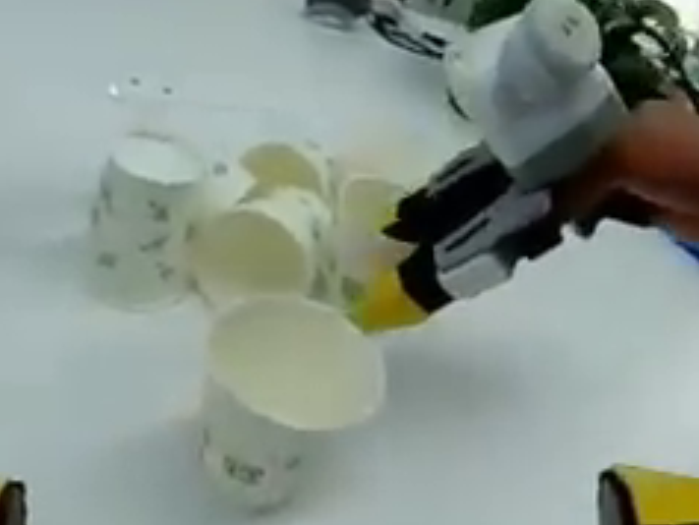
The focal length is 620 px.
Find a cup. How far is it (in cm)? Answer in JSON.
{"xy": [296, 373], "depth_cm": 25.3}
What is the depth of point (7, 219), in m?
0.38
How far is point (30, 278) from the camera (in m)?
0.34
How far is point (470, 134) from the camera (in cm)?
83.4
